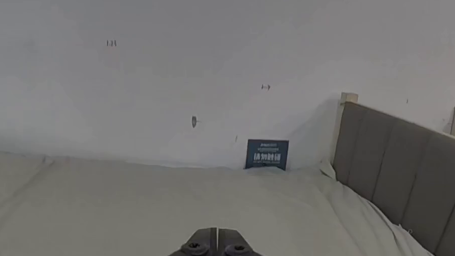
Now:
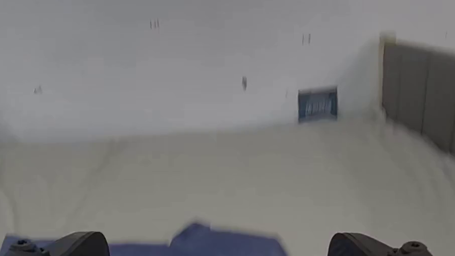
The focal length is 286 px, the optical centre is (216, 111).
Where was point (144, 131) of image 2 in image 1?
[81, 153]
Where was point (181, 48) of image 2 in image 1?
[134, 73]
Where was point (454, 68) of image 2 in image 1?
[417, 140]
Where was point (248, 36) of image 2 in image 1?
[206, 73]
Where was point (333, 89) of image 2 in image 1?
[285, 142]
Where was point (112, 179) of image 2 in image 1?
[37, 203]
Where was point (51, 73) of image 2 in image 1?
out of view
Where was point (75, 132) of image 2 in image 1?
[10, 140]
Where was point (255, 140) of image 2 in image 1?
[196, 184]
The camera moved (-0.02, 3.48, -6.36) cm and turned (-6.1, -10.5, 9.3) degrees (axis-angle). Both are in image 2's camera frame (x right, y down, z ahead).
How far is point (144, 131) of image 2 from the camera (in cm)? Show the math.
Match in image 1: (81, 153)
Lens distortion: too large to triangulate
Estimated depth ≈ 125.6 cm
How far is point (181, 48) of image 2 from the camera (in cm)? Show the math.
Match in image 1: (134, 73)
Lens distortion: small
Without the rotation = (134, 73) rotated by (6.1, 10.5, -9.3) degrees = (180, 53)
Parallax in y = 53 - 48 = 5 px, too small to triangulate
Estimated depth ≈ 114.9 cm
